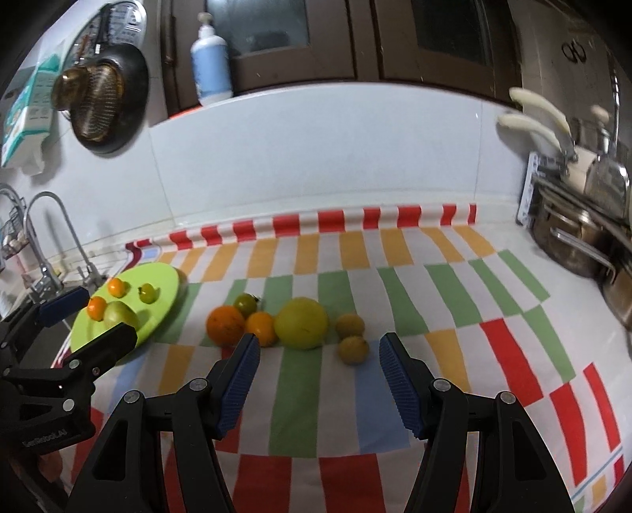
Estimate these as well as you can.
### Is the arm more likely to bump nearby things while moving the small dull-yellow round fruit at x=354, y=348 than while moving the round green fruit at x=301, y=323?
no

### Should a claim that the round green fruit at x=301, y=323 takes up more space than the small dull-yellow round fruit at x=354, y=348 be corrected?
no

